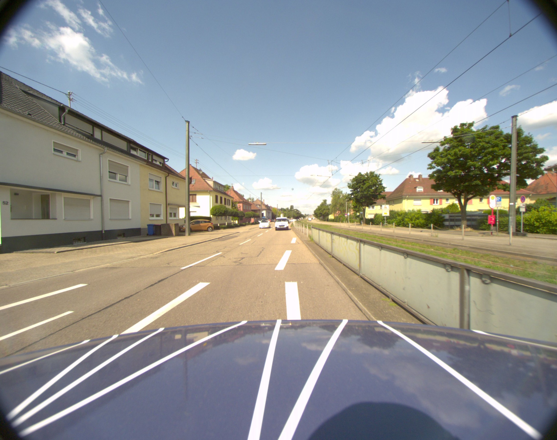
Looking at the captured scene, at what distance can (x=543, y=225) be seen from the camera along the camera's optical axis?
17.3 meters

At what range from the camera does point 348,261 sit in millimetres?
5253

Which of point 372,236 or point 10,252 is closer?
point 10,252

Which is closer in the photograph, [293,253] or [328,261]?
[328,261]

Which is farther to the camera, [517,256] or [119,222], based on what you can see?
[119,222]

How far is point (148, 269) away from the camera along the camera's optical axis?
7034 millimetres

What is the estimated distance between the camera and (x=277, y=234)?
20105mm

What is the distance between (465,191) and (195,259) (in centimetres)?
2709

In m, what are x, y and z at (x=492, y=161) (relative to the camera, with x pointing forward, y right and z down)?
(18.47, 20.13, -5.69)

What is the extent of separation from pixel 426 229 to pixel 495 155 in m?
13.2

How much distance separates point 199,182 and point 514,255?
124ft

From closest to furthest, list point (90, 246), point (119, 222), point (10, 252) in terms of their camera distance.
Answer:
point (10, 252) → point (90, 246) → point (119, 222)

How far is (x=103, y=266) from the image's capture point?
7810 millimetres

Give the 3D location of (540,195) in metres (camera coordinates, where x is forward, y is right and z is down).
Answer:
(44.37, 59.19, -6.08)

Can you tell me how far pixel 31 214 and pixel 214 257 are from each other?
11.5 meters

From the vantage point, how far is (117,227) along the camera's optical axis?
596 inches

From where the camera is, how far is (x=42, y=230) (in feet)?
34.3

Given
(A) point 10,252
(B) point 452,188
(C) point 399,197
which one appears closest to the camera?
(A) point 10,252

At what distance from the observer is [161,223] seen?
67.5 feet

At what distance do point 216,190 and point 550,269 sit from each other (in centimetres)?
3887

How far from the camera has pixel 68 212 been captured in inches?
464

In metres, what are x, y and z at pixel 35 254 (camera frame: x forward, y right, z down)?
(9.36, -11.70, 1.55)

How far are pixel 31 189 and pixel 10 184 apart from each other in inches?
29.6
